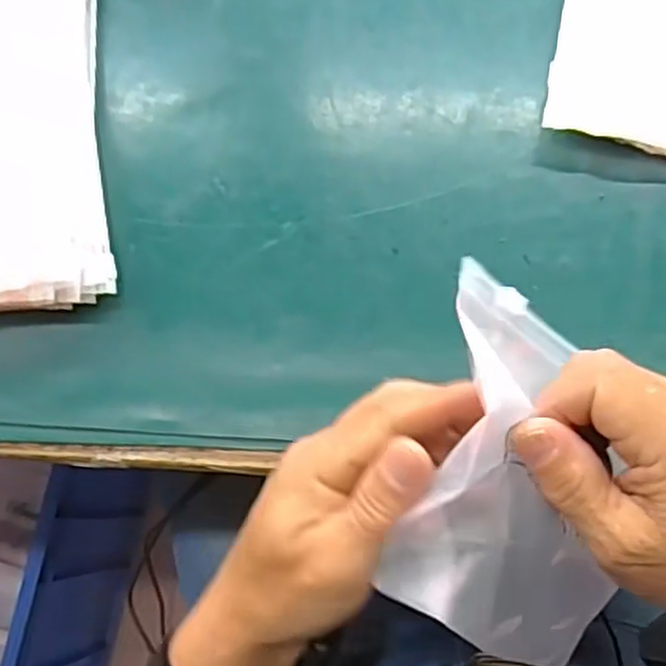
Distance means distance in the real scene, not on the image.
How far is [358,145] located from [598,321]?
0.530 feet

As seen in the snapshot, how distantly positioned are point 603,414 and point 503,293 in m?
0.064

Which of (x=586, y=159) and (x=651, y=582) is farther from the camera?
(x=586, y=159)

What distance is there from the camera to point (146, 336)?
409 millimetres

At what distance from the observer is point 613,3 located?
0.397m

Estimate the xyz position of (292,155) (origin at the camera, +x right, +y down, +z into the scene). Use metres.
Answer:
(-0.017, -0.091, 0.425)

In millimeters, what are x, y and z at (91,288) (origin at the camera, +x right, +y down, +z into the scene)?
(-119, -17, 408)

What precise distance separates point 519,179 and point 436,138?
0.051 metres

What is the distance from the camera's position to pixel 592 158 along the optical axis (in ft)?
1.322

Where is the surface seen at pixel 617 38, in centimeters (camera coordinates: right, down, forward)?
(15.2, -15.0, 39.1)

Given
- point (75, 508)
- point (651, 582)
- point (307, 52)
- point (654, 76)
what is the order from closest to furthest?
point (651, 582), point (654, 76), point (307, 52), point (75, 508)

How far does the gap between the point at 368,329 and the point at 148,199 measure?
5.33 inches

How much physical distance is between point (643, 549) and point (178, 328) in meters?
0.267

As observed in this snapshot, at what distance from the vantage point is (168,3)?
459 mm

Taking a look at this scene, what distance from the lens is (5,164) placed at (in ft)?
1.416

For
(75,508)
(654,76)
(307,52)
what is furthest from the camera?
(75,508)

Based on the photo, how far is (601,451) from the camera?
254 millimetres

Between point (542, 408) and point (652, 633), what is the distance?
0.143 metres

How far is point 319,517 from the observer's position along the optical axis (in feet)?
0.902

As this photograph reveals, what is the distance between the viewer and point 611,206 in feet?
1.263

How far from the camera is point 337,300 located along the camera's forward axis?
15.66 inches

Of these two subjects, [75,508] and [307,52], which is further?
[75,508]
